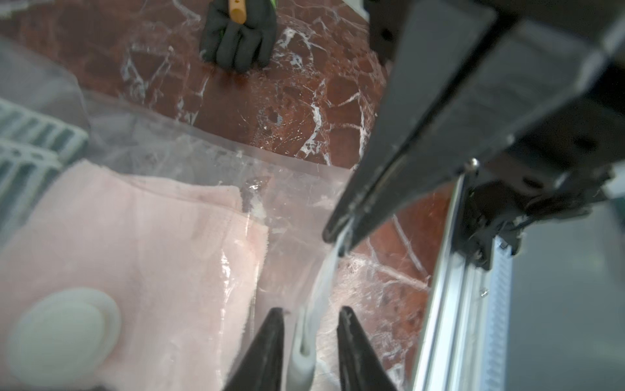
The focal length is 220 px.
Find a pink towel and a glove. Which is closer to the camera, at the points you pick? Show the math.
Pink towel: at (159, 242), depth ≈ 18.4 cm
Glove: at (235, 45), depth ≈ 31.3 cm
Depths: 18.4 < 31.3
Answer: pink towel
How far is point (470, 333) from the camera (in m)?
0.300
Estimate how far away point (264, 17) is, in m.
0.350
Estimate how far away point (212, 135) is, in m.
0.273
